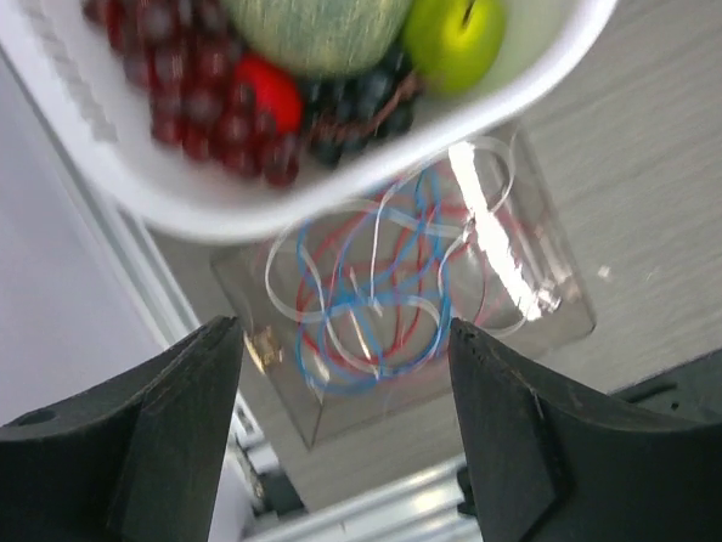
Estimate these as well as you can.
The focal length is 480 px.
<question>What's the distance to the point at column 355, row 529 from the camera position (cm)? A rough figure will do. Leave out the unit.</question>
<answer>44</answer>
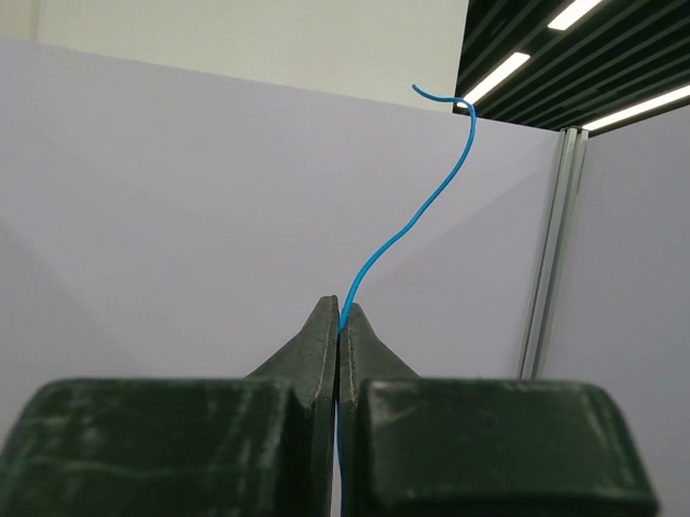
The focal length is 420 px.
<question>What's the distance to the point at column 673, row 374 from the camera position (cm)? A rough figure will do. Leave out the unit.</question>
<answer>45</answer>
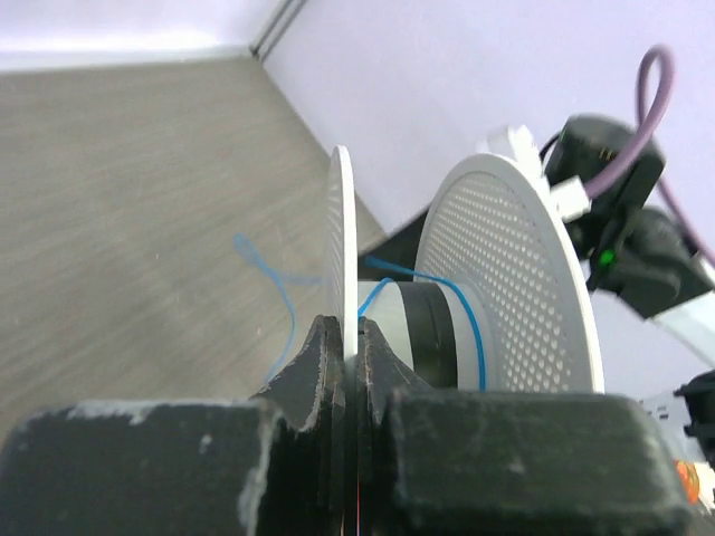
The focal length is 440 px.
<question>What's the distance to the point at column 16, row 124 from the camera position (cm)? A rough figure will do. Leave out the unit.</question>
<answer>48</answer>
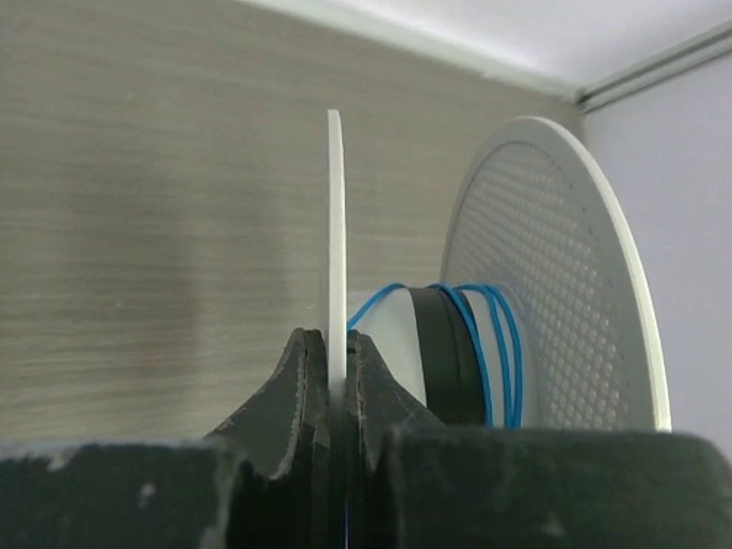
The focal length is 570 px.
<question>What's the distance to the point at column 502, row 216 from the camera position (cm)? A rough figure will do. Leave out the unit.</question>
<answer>20</answer>
